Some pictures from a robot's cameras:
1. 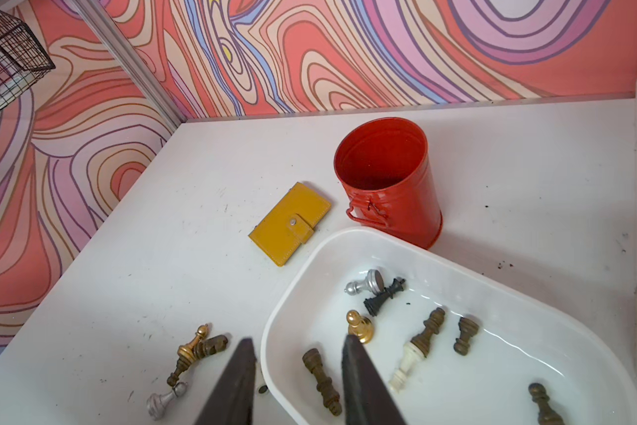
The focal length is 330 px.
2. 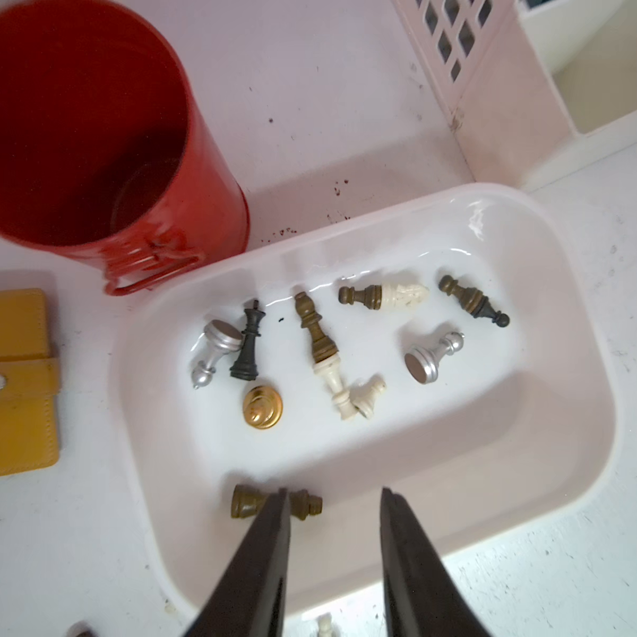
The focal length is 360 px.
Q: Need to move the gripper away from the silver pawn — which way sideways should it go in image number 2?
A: Right
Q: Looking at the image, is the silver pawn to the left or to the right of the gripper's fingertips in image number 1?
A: Left
